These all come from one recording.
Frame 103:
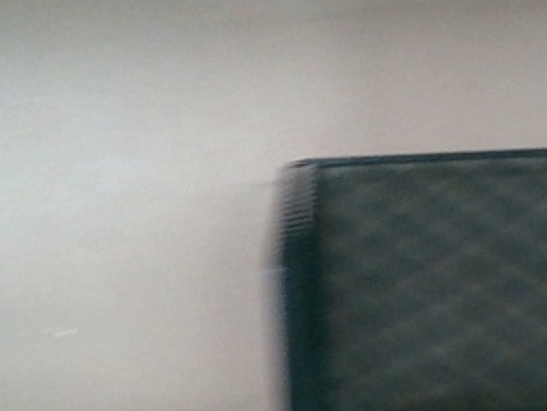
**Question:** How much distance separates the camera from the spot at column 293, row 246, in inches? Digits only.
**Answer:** 15.2

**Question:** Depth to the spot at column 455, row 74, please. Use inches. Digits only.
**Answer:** 17.0

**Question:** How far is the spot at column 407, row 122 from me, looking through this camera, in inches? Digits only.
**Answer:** 17.3

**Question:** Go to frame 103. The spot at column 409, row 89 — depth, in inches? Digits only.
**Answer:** 17.2

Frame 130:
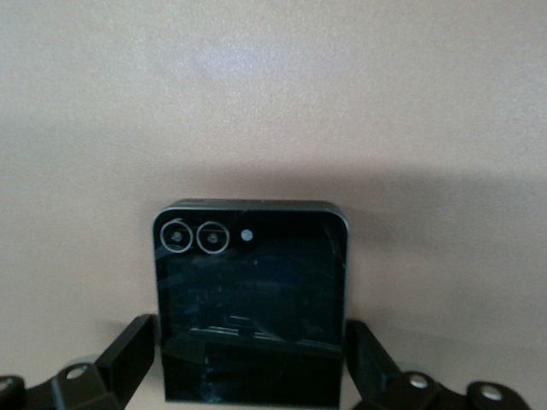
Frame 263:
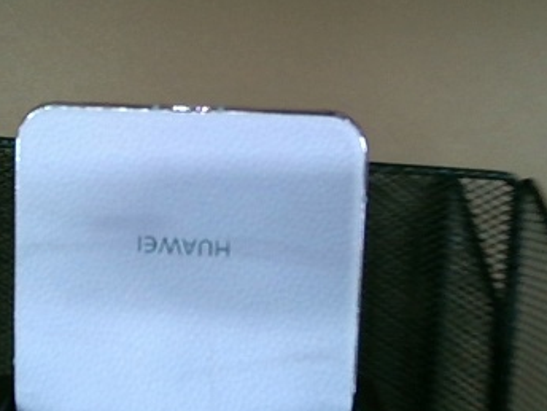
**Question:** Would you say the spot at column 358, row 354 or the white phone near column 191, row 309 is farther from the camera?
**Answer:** spot at column 358, row 354

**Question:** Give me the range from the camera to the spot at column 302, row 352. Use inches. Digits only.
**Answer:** 5.2

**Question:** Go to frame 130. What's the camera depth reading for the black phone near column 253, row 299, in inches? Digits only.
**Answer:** 4.8

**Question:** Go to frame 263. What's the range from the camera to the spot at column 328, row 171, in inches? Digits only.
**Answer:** 5.1

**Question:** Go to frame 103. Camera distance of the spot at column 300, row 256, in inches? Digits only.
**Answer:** 15.9

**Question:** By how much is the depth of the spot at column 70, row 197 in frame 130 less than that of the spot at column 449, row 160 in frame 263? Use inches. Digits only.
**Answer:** 5.6

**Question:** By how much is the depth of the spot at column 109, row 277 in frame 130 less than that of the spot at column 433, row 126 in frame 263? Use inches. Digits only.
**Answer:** 5.3

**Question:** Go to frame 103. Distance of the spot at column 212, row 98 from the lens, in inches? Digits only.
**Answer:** 18.2

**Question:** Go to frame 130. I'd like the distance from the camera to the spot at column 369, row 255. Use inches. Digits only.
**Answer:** 5.1

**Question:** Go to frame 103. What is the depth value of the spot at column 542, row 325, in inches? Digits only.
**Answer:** 16.6

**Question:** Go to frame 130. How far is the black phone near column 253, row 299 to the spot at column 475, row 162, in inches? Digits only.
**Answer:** 3.7

